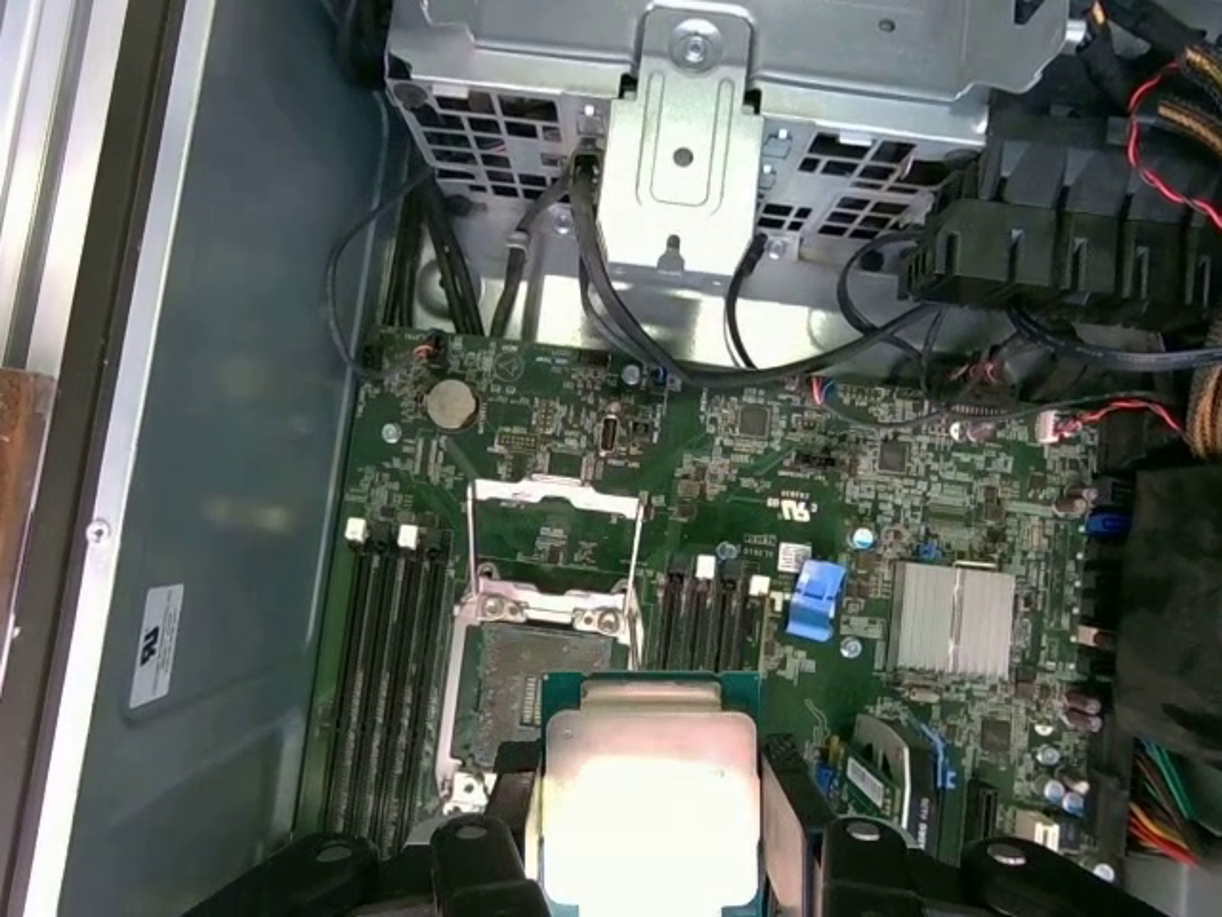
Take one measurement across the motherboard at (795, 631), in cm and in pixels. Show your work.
True span ≈ 30.1 cm
Opposite edges: (329, 582), (1075, 661)
Span in pixels = √((1075 - 329)² + (661 - 582)²) = 750 px
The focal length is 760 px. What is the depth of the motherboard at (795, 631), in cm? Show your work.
Distance = focal length · true span / span in pixels = 760 · 30.1 / 750 = 30.5 cm
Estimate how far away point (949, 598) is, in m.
0.295
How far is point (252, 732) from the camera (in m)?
0.259
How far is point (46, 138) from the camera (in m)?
0.340
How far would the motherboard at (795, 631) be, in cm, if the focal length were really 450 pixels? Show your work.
Distance = focal length · true span / span in pixels = 450 · 30.1 / 750 = 18.1 cm
